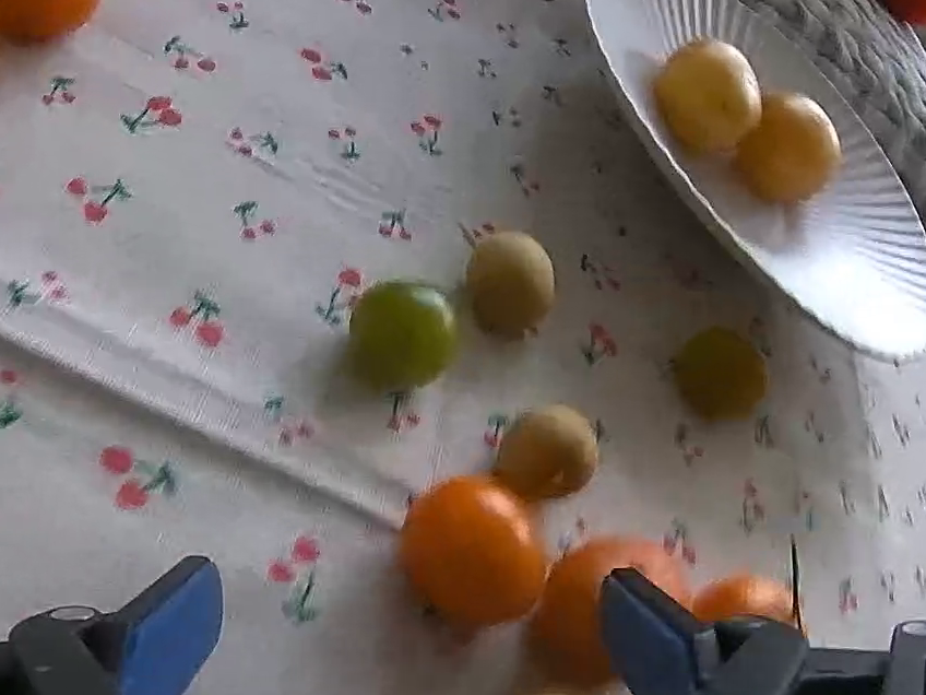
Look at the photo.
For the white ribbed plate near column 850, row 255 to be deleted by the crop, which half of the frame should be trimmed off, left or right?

right

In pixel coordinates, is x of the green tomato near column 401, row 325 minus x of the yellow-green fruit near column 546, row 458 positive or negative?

negative

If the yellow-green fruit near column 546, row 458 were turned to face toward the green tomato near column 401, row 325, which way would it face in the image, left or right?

left

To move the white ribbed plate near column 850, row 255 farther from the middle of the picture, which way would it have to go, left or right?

right

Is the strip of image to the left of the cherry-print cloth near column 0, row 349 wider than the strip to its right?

no

